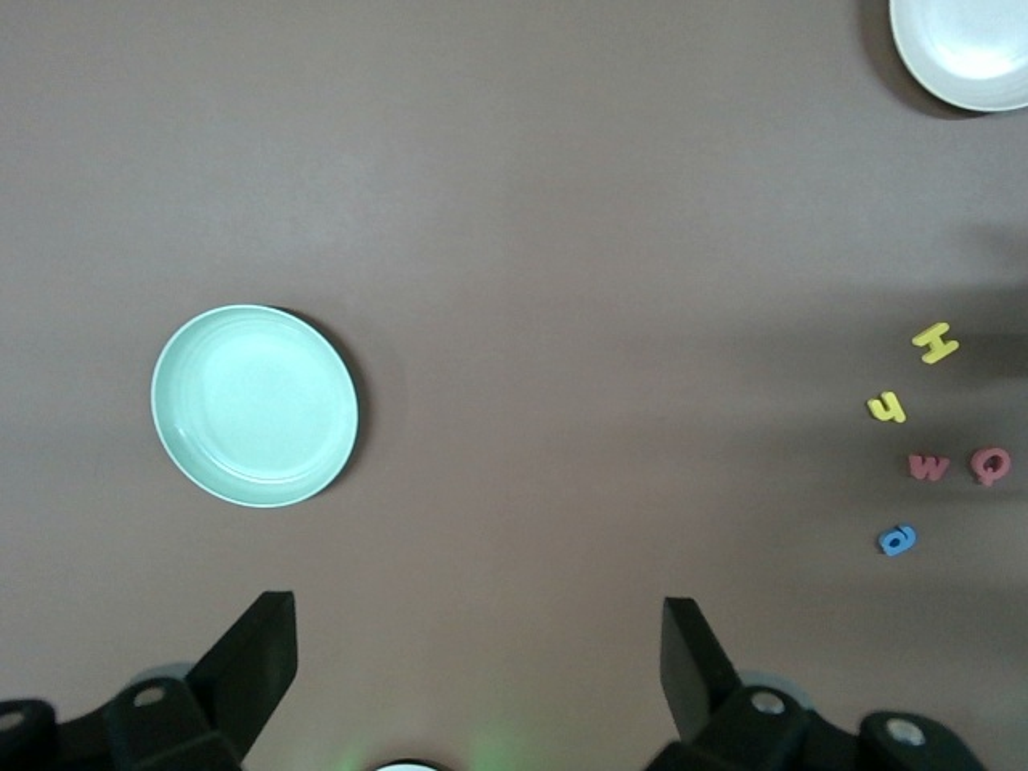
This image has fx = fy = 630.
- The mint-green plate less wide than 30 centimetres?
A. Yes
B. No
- A
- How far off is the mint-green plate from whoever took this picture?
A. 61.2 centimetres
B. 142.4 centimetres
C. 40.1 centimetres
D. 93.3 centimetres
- A
